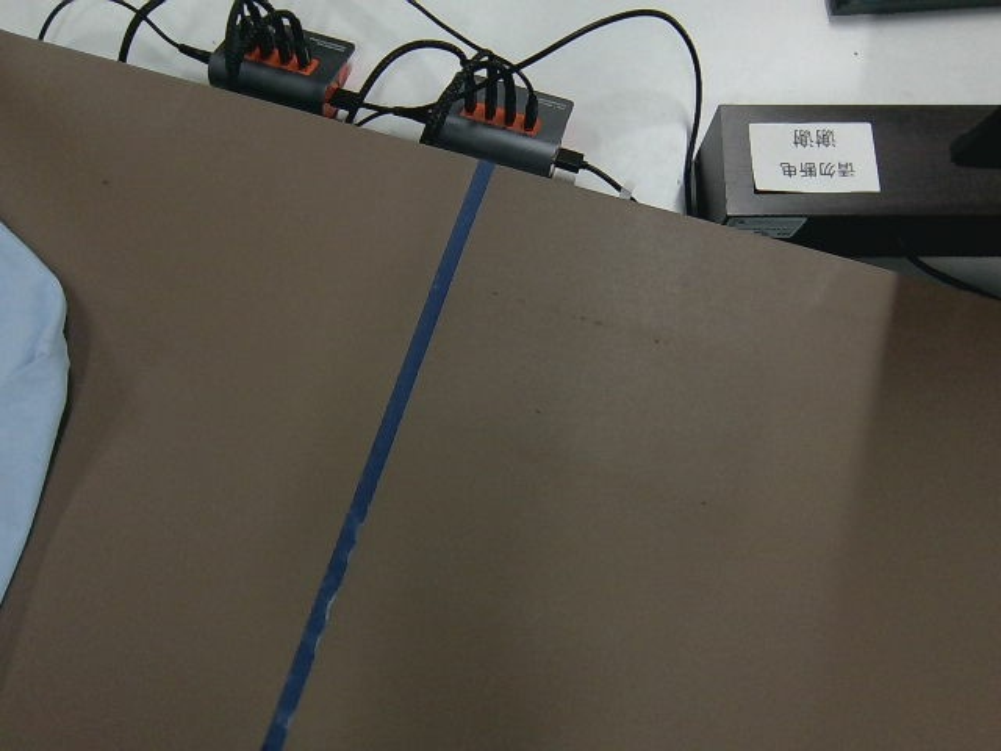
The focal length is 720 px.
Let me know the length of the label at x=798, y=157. Approximately 3.1 inches
